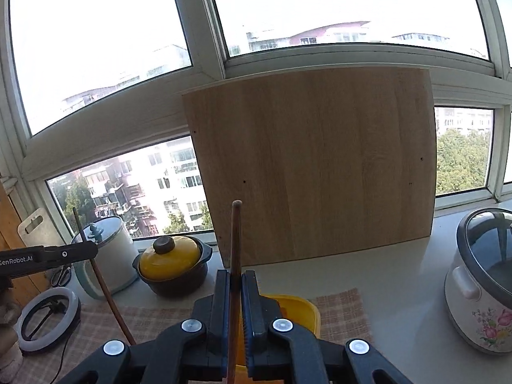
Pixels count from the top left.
- What's the physical length of the yellow-lidded pot seen at (168, 257)?
- I'd say 5.8 inches.
- Which sits further from the lens, the wooden board seen at (326, 155) or the yellow container seen at (299, 310)?
- The wooden board is deeper.
- Can you tell how far the yellow-lidded pot seen at (168, 257) is from the camera?
- It's about 20.7 inches away.
